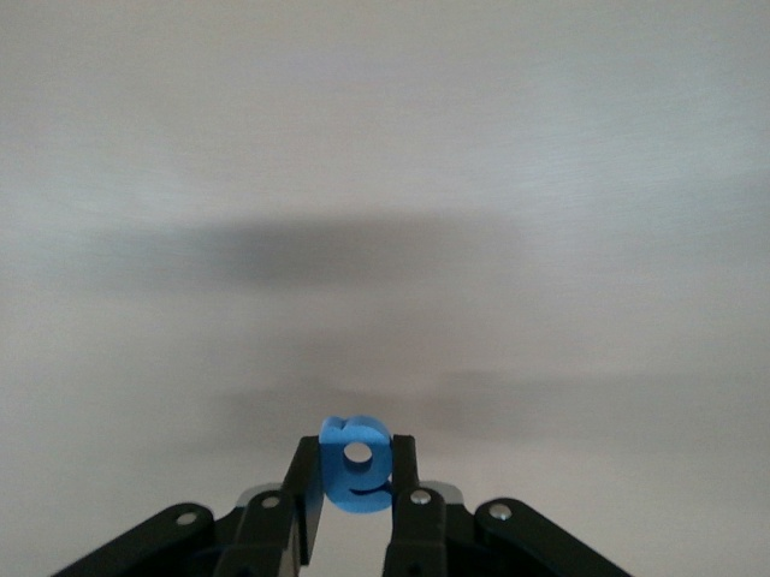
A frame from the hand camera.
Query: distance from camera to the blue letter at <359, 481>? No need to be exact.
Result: 142 millimeters
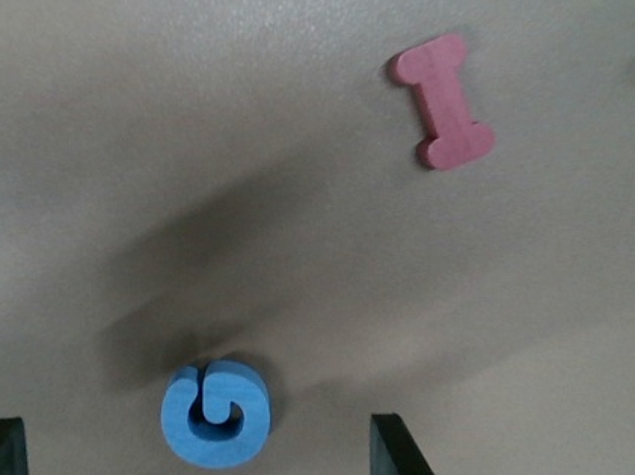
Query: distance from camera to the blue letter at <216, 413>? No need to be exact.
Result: 170 millimeters
